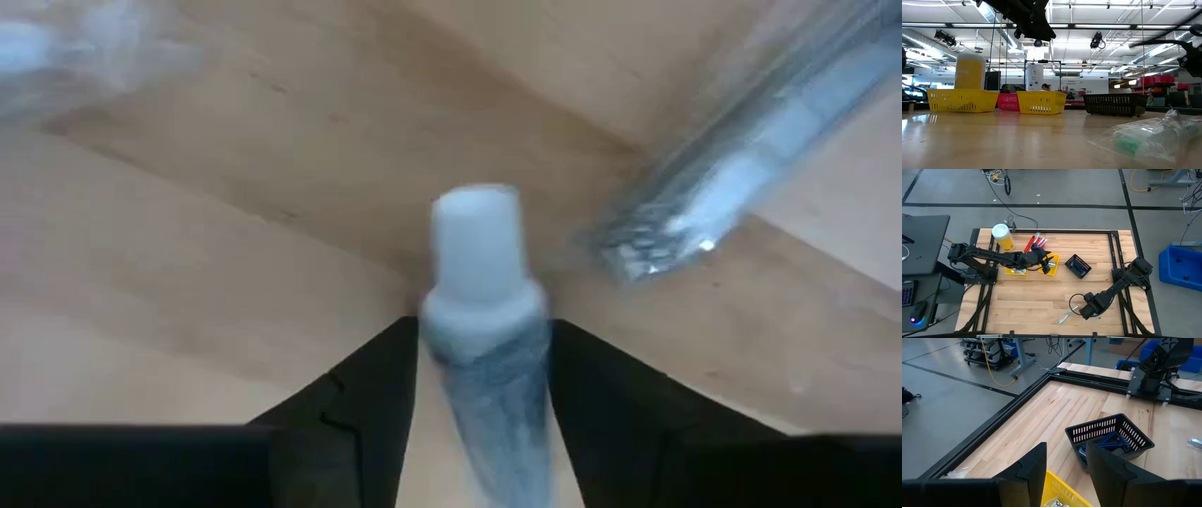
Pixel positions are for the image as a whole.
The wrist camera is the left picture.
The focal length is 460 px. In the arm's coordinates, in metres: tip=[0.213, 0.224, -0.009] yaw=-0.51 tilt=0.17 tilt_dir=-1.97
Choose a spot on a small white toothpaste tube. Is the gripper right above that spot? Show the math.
Small white toothpaste tube: at (484, 324)
Where the gripper would land: (489, 324)
Gap right in the image ≈ -0.003 m
Gap up in the image ≈ 0.007 m
Image right, in the arm's axes = (cos(yaw), sin(yaw)) = (cos(-0.51), sin(-0.51)) = (0.873, -0.488)
Image up, in the arm's axes = (-sin(yaw), cos(yaw)) = (0.488, 0.873)
Move = gap right × image right + gap up × image up = -0.003 × (0.873, -0.488) + 0.007 × (0.488, 0.873) = (0.001, 0.008) m
Target = tip + move = (0.213, 0.224) + (0.001, 0.008) = (0.214, 0.232) m
Distance to move = √(0.001² + 0.008²) = 0.008 m
Lined up (within 0.02 m)? 0.008 < 0.02, so yes
